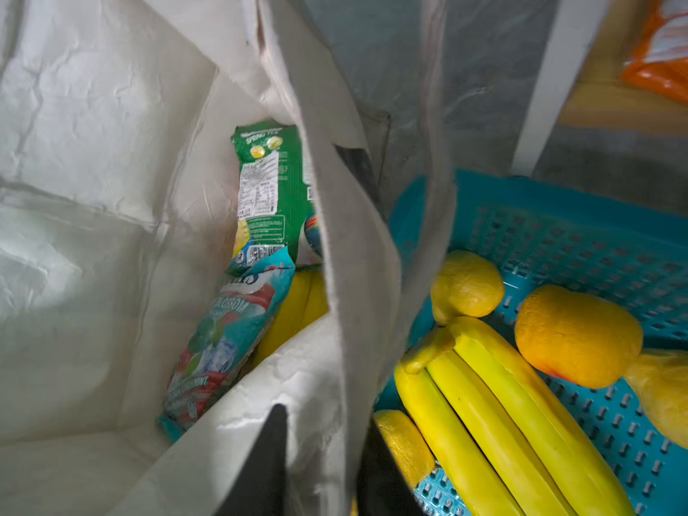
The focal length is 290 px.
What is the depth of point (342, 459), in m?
0.069
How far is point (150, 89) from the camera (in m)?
0.223
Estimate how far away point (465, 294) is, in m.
0.225
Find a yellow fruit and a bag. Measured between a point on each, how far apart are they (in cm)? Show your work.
Yellow fruit: at (577, 334), depth ≈ 18.4 cm
Bag: at (89, 99), depth ≈ 20.3 cm
Difference across the image ≈ 35.7 cm
Depth difference = 20.3 - 18.4 = 1.9 cm
Distance = √(difference across the image² + depth difference²) = √(35.7² + 1.9²) = 35.8 cm
